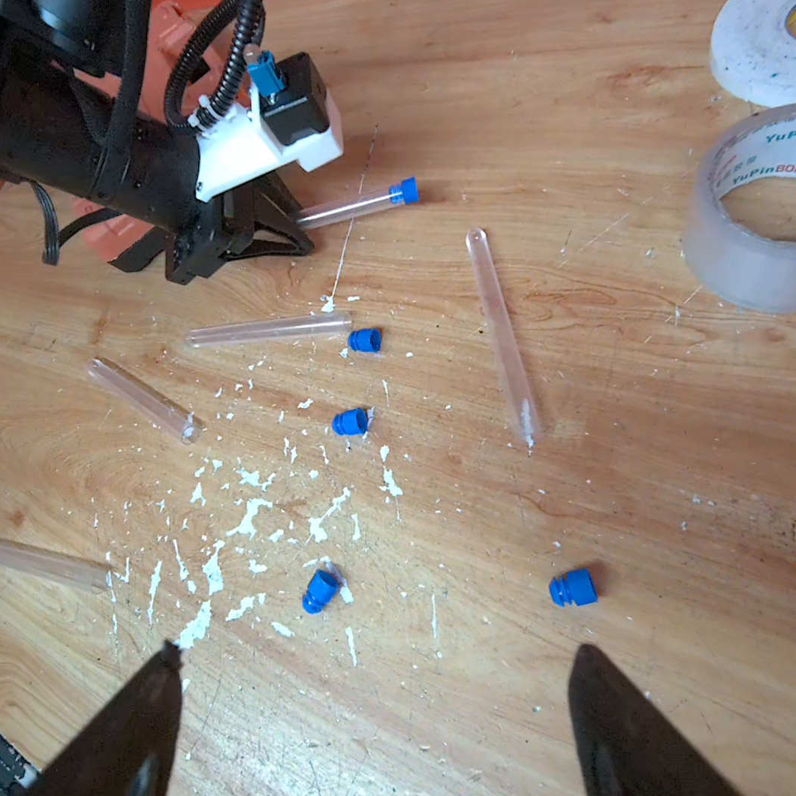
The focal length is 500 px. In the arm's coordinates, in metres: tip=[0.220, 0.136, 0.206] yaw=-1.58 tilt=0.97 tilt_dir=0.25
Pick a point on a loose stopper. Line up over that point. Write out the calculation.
Loose stopper: at (572, 590)
Going straight down, the gripper lands at: (513, 666)
Error right in the picture ≈ 0.034 m
Error up in the picture ≈ 0.032 m
Picture right, in the arm's axes = (cos(yaw), sin(yaw)) = (cos(-1.58), sin(-1.58)) = (-0.009, -1.000)
Picture up, in the arm's axes = (-sin(yaw), cos(yaw)) = (1.000, -0.009)
Move = error right · picture right + error up · picture up = 0.034 · (-0.009, -1.000) + 0.032 · (1.000, -0.009) = (0.032, -0.034) m
Goal = tip + move = (0.220, 0.136) + (0.032, -0.034) = (0.252, 0.102) m
Length of the move = √(0.032² + (-0.034)²) = 0.047 m
Lined up already (within 0.02 m)? 0.047 ≥ 0.02, so no
